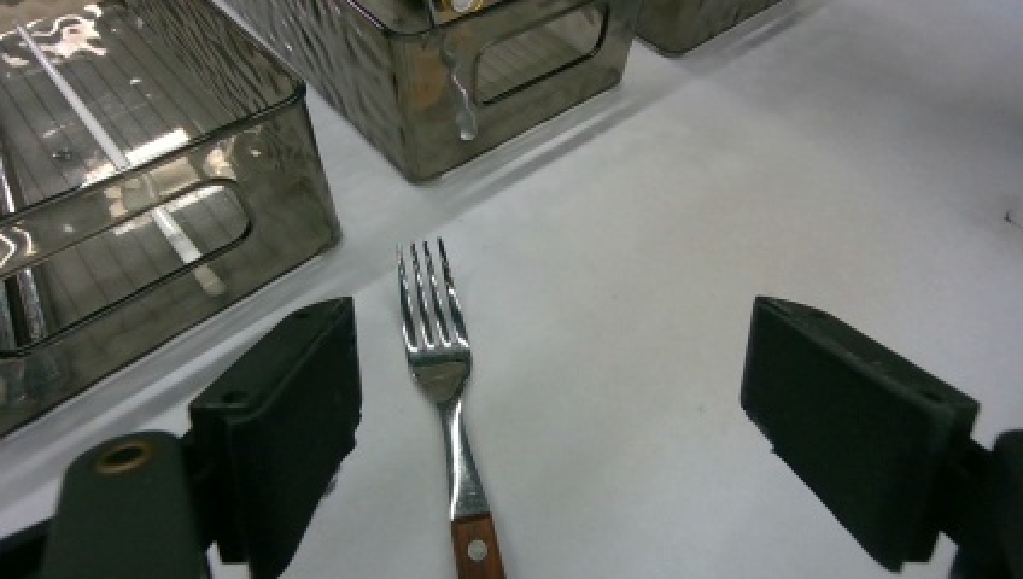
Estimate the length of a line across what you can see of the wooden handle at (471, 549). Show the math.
Actual size ~ 1.3 cm
Endpoints: (454, 553), (497, 545)
Size in pixels = sqrt((497 - 454)**2 + (553 - 545)**2) = 44 px
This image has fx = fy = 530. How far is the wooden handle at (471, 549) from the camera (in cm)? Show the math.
Distance = focal length * actual size / size in pixels = 530 * 1.3 / 44 = 15.7 cm
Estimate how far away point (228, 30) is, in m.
0.196
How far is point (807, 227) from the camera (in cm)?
25.3
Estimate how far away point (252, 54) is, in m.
0.191
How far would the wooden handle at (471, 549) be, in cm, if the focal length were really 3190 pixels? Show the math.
Distance = focal length * actual size / size in pixels = 3190 * 1.3 / 44 = 94.2 cm
